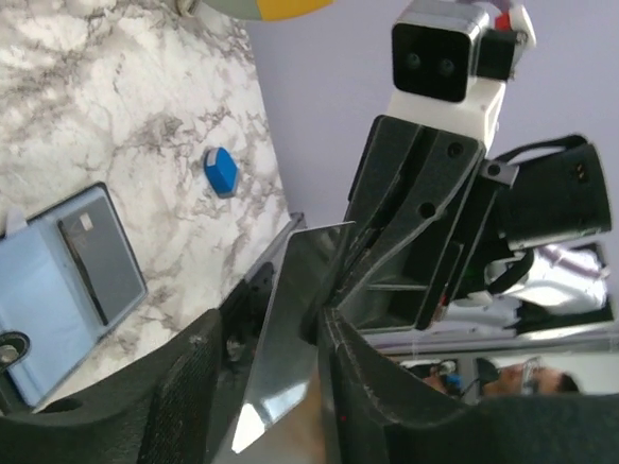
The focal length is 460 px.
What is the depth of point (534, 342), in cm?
83.1
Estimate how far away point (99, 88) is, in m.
0.376
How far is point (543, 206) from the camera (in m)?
0.276
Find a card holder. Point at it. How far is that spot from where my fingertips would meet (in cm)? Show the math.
Where the fingertips would meet: pixel (268, 318), depth ≈ 14.9 cm
Card holder: pixel (29, 296), depth ≈ 28.0 cm
Forward = object depth - fingertip depth = 28.0 - 14.9 = 13.1 cm
Right of the fingertips ≈ -15.3 cm
Down from the fingertips ≈ 0.4 cm
Distance = √(forward² + right² + down²) = √(13.1² + (-15.3)² + 0.4²) = 20.1 cm
